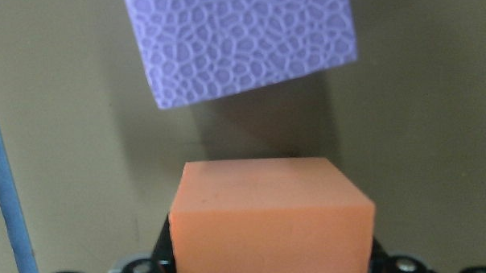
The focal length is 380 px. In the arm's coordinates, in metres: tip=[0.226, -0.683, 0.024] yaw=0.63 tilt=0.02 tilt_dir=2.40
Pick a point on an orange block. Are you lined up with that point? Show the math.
Orange block: pixel (272, 233)
Spot straight below the gripper: (262, 227)
Offset right in the picture ≈ 0.001 m
Offset up in the picture ≈ 0.015 m
Picture right, in the arm's axes = (cos(yaw), sin(yaw)) = (cos(0.63), sin(0.63)) = (0.808, 0.589)
Picture up, in the arm's axes = (-sin(yaw), cos(yaw)) = (-0.589, 0.808)
Move = offset right * picture right + offset up * picture up = 0.001 * (0.808, 0.589) + 0.015 * (-0.589, 0.808) = (-0.008, 0.013) m
Goal = tip + move = (0.226, -0.683) + (-0.008, 0.013) = (0.218, -0.670) m
Length of the move = sqrt((-0.008)^2 + 0.013^2) = 0.015 m
Lined up (within 0.02 m)? 0.015 < 0.02, so yes
